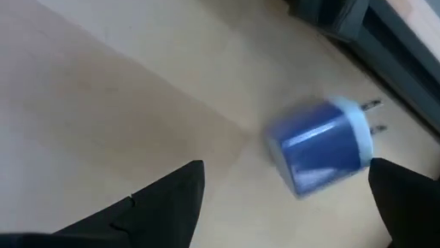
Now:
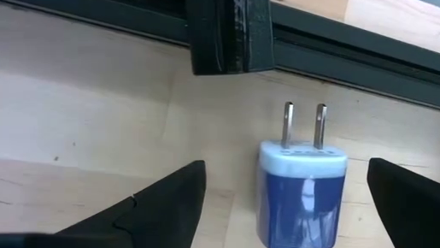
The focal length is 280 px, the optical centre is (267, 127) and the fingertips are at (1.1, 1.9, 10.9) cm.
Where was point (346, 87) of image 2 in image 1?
[378, 85]
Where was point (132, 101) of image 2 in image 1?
[203, 11]
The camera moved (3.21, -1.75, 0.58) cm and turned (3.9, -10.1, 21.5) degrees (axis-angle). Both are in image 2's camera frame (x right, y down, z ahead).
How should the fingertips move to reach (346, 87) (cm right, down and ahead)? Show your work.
In image 1: (378, 85)
Lens distortion: small
With the camera's turn undone = (378, 85) rotated by (-3.9, 10.1, -21.5) degrees = (415, 51)
Parallax in x = 415 − 346 = 69 px
Pixels from centre = 415 − 267 = 148 px
Depth = (focal length × move right − pixels from centre × move ahead) ÷ parallax = (280 × 3.21 − 148 × 0.58) ÷ 69 = (898.8 − 85.84) ÷ 69 = 812.96 ÷ 69 = 11.8 cm
Right of the camera = (x − centre x) × depth ÷ focal length = (346 − 267) × 11.8 ÷ 280 = 3.3 cm
Down from the camera = (y − centre y) × depth ÷ focal length = (87 − 127) × 11.8 ÷ 280 = -1.7 cm
Offset = (right, down, depth) − fingertips = (3.3, -1.7, 11.8) − (1.1, 1.9, 10.9) = (2.2, -3.6, 0.9) cm
Between the fingers? no
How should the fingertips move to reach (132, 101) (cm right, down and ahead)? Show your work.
In image 1: (203, 11)
Lens distortion: small
With the camera's turn undone = (203, 11) rotated by (-3.9, 10.1, -21.5) degrees = (221, 57)
Parallax in x = 221 − 132 = 89 px
Pixels from centre = 221 − 267 = -46 px
Depth = (focal length × move right − pixels from centre × move ahead) ÷ parallax = (280 × 3.21 − (-46) × 0.58) ÷ 89 = (898.8 − (-26.68)) ÷ 89 = 925.48 ÷ 89 = 10.4 cm
Right of the camera = (x − centre x) × depth ÷ focal length = (132 − 267) × 10.4 ÷ 280 = -5.0 cm
Down from the camera = (y − centre y) × depth ÷ focal length = (101 − 127) × 10.4 ÷ 280 = -1.0 cm
Offset = (right, down, depth) − fingertips = (-5.0, -1.0, 10.4) − (1.1, 1.9, 10.9) = (-6.1, -2.9, -0.5) cm
Between the fingers? no
